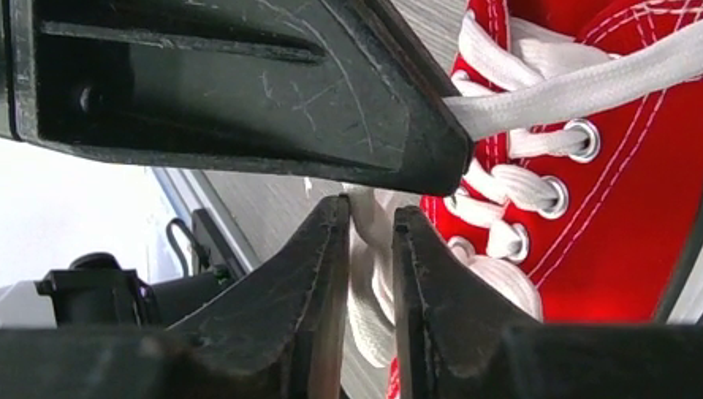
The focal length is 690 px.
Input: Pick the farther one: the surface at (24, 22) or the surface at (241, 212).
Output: the surface at (241, 212)
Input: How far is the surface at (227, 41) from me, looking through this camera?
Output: approximately 0.118 m
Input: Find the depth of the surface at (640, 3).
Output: approximately 0.133 m
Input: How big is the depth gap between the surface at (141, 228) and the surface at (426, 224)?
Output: approximately 0.706 m
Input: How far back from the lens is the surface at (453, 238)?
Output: approximately 0.197 m
